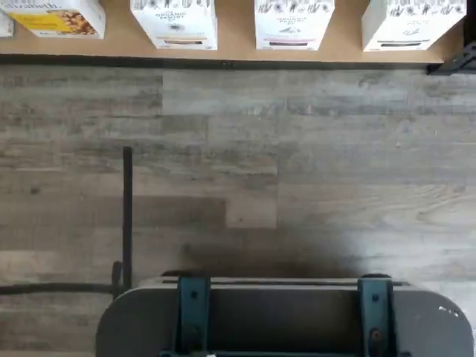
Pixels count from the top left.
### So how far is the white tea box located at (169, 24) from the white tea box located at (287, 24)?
19.6cm.

